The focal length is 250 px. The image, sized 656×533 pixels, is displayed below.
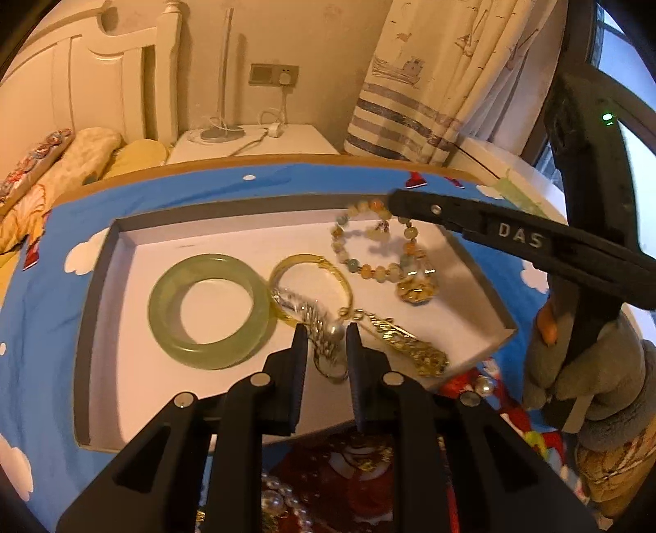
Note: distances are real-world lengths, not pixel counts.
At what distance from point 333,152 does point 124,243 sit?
683 mm

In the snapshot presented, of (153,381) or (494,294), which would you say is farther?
(494,294)

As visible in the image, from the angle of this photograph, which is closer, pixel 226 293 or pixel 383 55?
pixel 226 293

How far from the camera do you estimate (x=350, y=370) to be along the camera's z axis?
0.306 feet

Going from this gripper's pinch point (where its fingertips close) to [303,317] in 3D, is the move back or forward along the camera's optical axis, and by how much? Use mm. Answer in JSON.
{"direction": "forward", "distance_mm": 22}

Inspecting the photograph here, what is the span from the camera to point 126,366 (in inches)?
4.36

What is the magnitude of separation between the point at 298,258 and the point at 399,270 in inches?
3.14

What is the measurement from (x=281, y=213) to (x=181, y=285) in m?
0.103

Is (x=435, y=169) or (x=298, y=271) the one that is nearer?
(x=298, y=271)

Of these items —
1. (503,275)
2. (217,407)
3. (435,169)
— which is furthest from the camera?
(435,169)

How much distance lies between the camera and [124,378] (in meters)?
0.106

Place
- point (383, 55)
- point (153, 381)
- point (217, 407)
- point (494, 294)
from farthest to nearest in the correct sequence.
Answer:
point (383, 55) → point (494, 294) → point (153, 381) → point (217, 407)

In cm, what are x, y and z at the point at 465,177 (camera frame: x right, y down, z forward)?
(28.0, -18.8, 43.3)

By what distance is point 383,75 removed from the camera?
55.9 centimetres

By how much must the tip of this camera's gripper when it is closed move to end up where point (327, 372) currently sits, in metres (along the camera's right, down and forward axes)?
(0.001, 0.026, 0.010)

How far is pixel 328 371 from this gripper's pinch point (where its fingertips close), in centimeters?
2.8

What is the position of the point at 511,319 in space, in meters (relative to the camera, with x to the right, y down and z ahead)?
(0.144, 0.039, 0.157)

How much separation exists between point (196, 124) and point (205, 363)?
3.098ft

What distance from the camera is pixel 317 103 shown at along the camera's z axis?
834 mm

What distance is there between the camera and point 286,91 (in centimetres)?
75.9

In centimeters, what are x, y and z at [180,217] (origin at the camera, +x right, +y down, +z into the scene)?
(-11.8, -4.2, 17.6)

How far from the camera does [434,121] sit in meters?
0.526

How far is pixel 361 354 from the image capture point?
0.323 feet

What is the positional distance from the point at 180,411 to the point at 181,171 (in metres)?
0.291

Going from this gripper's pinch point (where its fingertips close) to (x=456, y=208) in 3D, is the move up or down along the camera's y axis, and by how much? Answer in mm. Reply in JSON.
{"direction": "up", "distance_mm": 64}

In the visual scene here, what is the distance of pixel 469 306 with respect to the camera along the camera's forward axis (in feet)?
0.645
